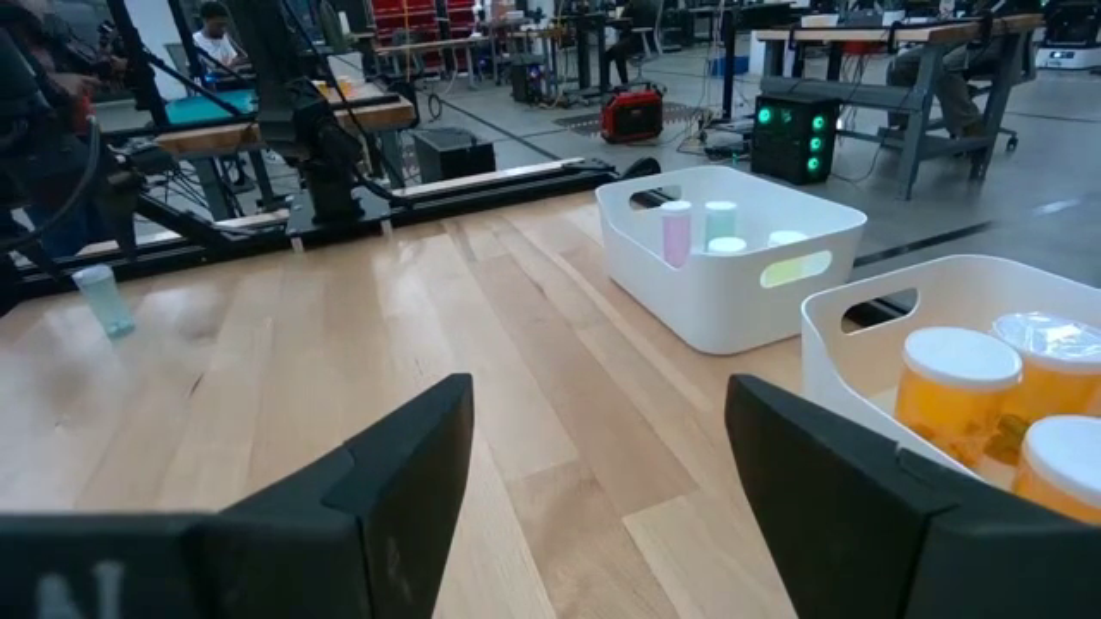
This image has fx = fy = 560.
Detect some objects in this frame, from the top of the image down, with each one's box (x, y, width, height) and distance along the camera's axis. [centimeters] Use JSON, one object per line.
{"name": "gray workbench", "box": [757, 15, 286, 184], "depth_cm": 251.6}
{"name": "red portable generator", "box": [602, 84, 62, 60], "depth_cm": 349.7}
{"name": "black box", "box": [752, 93, 88, 91], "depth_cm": 282.2}
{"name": "black box", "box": [413, 127, 82, 55], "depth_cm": 198.2}
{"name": "white plastic bin", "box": [597, 167, 270, 187], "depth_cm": 37.4}
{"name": "pink bottle", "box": [659, 201, 33, 67], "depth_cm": 48.6}
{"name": "translucent teal bottle", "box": [705, 201, 33, 41], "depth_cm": 47.8}
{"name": "white plastic bin", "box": [802, 256, 299, 219], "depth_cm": 33.9}
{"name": "orange pill bottle", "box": [984, 313, 117, 155], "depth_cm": 25.0}
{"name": "orange pill bottle", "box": [895, 327, 127, 141], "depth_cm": 25.1}
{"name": "orange pill bottle", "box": [1012, 416, 89, 108], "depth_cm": 20.2}

